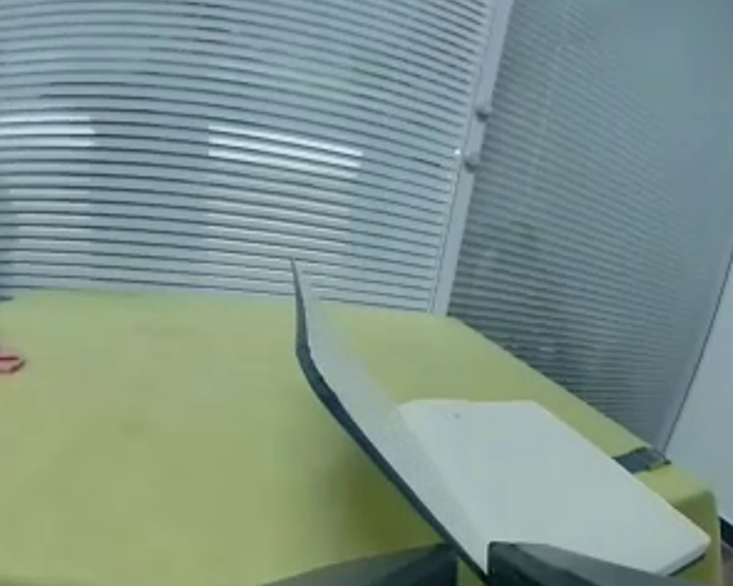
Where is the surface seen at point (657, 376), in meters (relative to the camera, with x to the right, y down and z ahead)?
(0.944, 0.250, 0.965)

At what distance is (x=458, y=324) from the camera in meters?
0.71

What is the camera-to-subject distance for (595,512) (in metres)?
0.17

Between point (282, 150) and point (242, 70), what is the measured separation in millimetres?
154

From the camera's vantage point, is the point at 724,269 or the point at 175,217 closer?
the point at 175,217

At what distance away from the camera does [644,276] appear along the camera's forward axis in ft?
2.87

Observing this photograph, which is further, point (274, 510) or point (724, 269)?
point (724, 269)

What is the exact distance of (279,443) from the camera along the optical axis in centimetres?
24.4

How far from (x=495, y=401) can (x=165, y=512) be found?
0.974ft

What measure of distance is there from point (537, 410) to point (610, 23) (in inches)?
38.82

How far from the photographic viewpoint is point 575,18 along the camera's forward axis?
708 millimetres

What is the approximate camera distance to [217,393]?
308 mm

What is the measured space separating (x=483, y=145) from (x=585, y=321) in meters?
0.52

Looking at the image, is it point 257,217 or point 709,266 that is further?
point 709,266

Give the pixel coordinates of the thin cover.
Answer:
(378, 425)

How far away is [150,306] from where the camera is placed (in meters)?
0.56

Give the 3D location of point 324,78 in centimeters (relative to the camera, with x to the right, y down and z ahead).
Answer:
(-8.6, -37.8, 65.4)

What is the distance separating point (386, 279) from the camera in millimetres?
742
